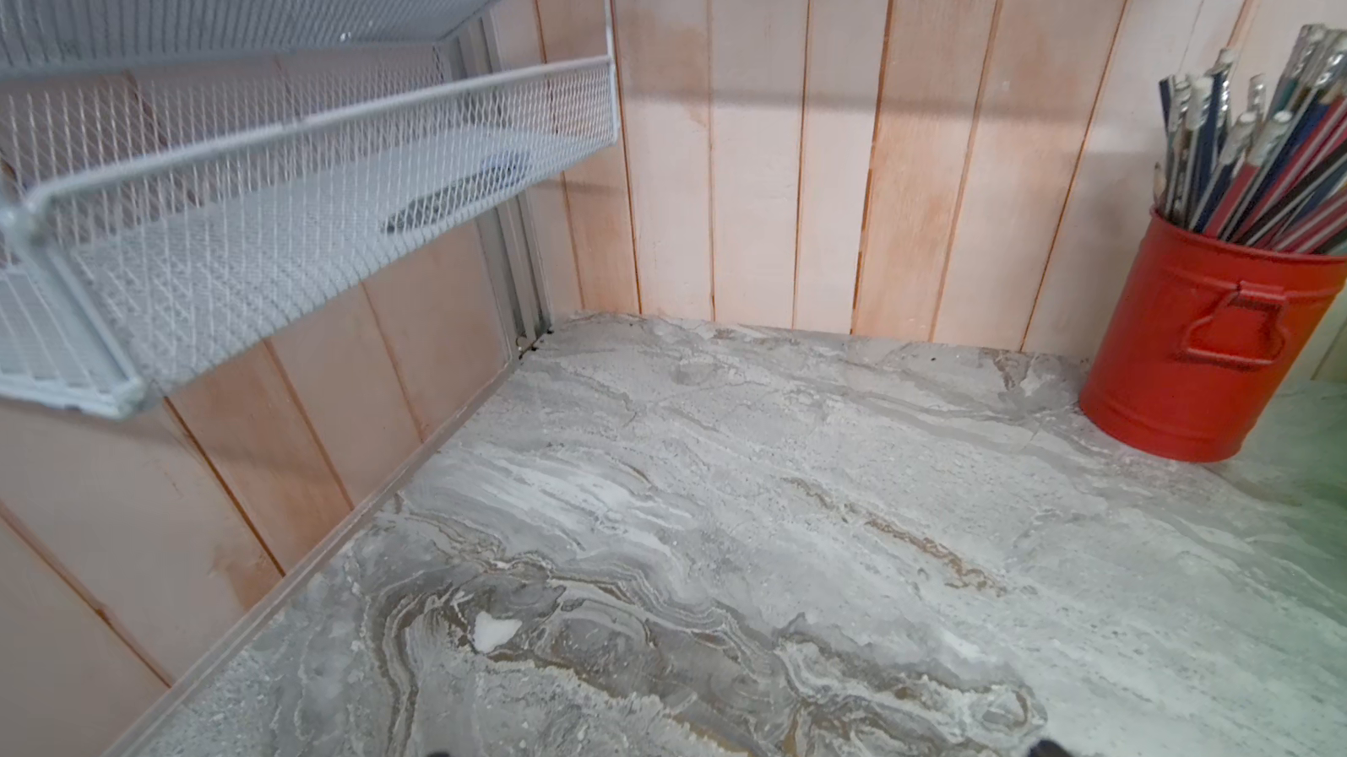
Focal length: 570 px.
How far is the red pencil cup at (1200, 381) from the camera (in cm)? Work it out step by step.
Physical size ≈ 11.2 cm
Endpoints: (1170, 457), (1253, 249)
Size in the image = √((1253 - 1170)² + (457 - 249)²) = 224 px
Distance = focal length × physical size / size in the image = 570 × 11.2 / 224 = 28.5 cm
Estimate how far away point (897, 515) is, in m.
0.301
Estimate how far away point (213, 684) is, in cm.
23.0
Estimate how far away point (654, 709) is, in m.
0.222
